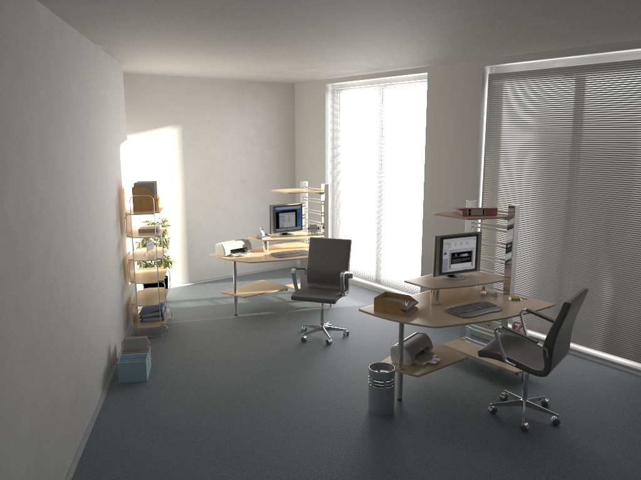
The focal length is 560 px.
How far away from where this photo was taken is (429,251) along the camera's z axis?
23.0 ft

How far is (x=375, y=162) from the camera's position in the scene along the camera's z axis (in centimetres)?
770

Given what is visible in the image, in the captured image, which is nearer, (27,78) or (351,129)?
(27,78)

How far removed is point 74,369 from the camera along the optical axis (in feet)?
12.8

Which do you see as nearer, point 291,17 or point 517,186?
point 291,17

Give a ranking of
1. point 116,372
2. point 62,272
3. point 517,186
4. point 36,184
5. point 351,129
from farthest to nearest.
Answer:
point 351,129 > point 517,186 > point 116,372 > point 62,272 > point 36,184

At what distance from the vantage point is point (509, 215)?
5.02 m

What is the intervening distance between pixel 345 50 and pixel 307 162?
360 cm

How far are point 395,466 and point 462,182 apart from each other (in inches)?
146

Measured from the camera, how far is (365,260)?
8278 millimetres

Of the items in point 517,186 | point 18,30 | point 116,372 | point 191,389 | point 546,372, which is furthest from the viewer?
point 517,186

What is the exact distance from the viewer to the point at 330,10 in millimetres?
3628

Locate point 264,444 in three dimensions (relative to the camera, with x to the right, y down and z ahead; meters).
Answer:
(-0.40, 1.47, 4.00)

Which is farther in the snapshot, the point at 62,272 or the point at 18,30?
the point at 62,272

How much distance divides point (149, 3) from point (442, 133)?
4084 millimetres

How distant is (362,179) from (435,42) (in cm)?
337

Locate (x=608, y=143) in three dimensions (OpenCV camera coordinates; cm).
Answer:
(269, -90, 518)

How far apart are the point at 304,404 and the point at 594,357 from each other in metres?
2.97

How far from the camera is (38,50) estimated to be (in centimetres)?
334

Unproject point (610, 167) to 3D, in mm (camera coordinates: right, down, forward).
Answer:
(2713, -678, 5202)

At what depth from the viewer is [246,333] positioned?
623cm

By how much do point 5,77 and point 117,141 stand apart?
325 centimetres

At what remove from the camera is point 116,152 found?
5838 mm
